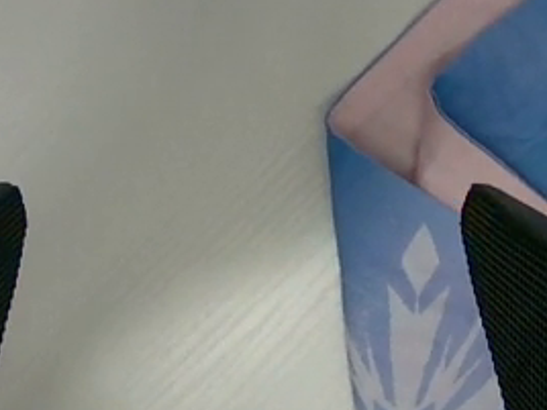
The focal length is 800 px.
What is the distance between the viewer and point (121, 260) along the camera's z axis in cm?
35.0

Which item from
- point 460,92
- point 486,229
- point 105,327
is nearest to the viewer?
point 486,229

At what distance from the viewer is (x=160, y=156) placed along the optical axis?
343 mm

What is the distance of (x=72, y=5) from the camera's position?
333 millimetres

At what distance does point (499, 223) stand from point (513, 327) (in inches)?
0.68

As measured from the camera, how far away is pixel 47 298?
35.4 cm

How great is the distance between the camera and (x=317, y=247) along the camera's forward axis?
0.347m

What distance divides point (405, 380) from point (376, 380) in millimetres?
12

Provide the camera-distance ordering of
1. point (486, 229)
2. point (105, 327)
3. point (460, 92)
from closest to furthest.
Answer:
point (486, 229) → point (460, 92) → point (105, 327)

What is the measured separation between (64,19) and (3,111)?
0.048 metres

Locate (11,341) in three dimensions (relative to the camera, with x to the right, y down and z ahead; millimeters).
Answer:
(-115, 59, 358)

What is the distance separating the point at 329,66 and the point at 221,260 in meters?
0.095

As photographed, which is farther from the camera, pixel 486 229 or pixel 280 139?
pixel 280 139

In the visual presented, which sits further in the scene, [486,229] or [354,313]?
[354,313]

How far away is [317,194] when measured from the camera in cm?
34.3

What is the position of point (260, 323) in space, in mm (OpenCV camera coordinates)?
(-6, 50, 353)

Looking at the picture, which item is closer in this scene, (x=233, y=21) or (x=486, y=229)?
(x=486, y=229)

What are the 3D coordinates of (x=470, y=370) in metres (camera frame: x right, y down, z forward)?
(0.082, 0.068, 0.346)

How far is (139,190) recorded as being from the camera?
1.133ft

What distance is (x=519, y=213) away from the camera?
133 millimetres

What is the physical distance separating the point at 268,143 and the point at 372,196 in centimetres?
4.9

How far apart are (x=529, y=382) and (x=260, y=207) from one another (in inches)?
8.89

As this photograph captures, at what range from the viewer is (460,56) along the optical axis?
33.0cm
